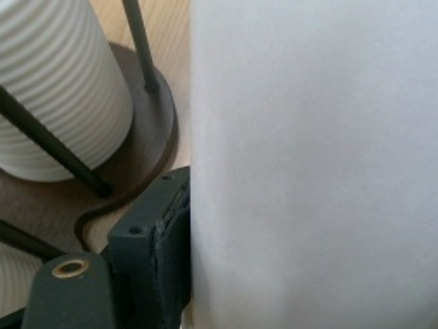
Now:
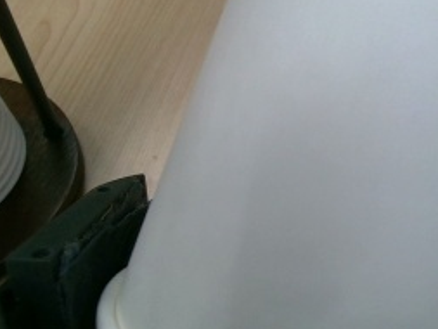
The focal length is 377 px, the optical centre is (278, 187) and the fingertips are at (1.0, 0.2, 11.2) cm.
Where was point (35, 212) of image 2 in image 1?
[144, 154]
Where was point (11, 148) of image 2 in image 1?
[123, 100]
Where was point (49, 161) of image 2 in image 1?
[150, 112]
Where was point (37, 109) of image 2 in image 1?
[141, 68]
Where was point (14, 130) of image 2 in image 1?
[123, 85]
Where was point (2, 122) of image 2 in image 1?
[115, 79]
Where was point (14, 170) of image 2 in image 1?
[127, 119]
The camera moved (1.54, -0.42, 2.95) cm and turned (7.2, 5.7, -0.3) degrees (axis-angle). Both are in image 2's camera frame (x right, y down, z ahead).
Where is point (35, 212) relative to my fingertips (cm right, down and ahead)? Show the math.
Same point in image 1: (144, 154)
Lens distortion: small
With the camera's turn undone = (144, 154) rotated by (-7.2, -5.7, 0.3) degrees = (101, 200)
Shift in x = 101 - 35 = 66 px
Pixels from centre = 101 - 278 = -177 px
Depth = (focal length · move right - pixels from centre · move ahead) / shift = (377 · 1.54 - (-177) · 2.95) / 66 = (580.58 - (-522.15)) / 66 = 1102.73 / 66 = 16.7 cm
Right of the camera = (x - centre x) · depth / focal length = (35 - 278) · 16.7 / 377 = -10.8 cm
Down from the camera = (y - centre y) · depth / focal length = (212 - 187) · 16.7 / 377 = 1.1 cm
Offset = (right, down, depth) - fingertips = (-10.8, 1.1, 16.7) - (1.0, 0.2, 11.2) = (-11.8, 0.9, 5.5) cm
Would the fingertips close on that exact spot? no
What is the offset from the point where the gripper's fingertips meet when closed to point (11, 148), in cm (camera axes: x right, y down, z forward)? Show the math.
Same point in image 1: (123, 100)
Lens distortion: small
With the camera's turn undone = (123, 100) rotated by (-7.2, -5.7, 0.3) degrees = (81, 145)
Shift in x = 81 - 11 = 70 px
Pixels from centre = 81 - 278 = -197 px
Depth = (focal length · move right - pixels from centre · move ahead) / shift = (377 · 1.54 - (-197) · 2.95) / 70 = (580.58 - (-581.15)) / 70 = 1161.73 / 70 = 16.6 cm
Right of the camera = (x - centre x) · depth / focal length = (11 - 278) · 16.6 / 377 = -11.8 cm
Down from the camera = (y - centre y) · depth / focal length = (148 - 187) · 16.6 / 377 = -1.7 cm
Offset = (right, down, depth) - fingertips = (-11.8, -1.7, 16.6) - (1.0, 0.2, 11.2) = (-12.8, -1.9, 5.4) cm
Would the fingertips close on that exact spot? no
